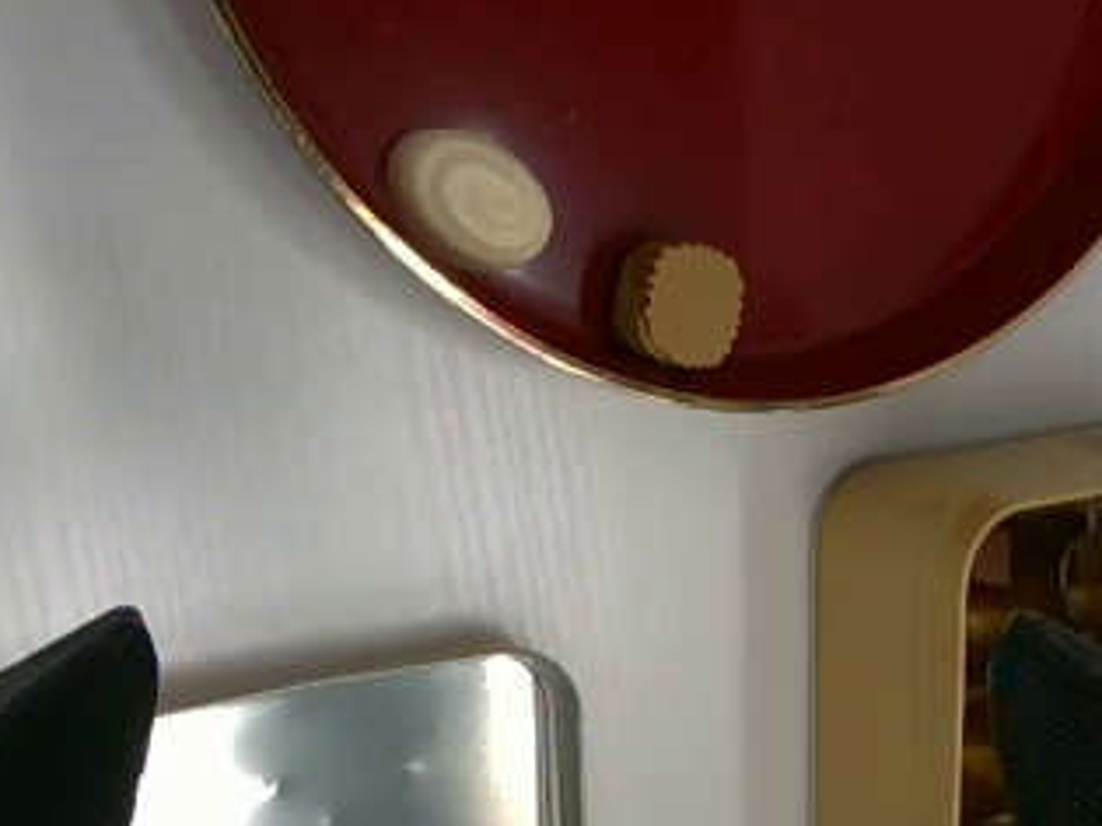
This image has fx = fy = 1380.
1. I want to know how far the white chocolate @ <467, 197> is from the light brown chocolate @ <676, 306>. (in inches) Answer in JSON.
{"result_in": 2.2}
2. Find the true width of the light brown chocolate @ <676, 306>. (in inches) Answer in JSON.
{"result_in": 1.2}
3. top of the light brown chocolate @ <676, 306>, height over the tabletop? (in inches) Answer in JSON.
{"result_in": 0.9}
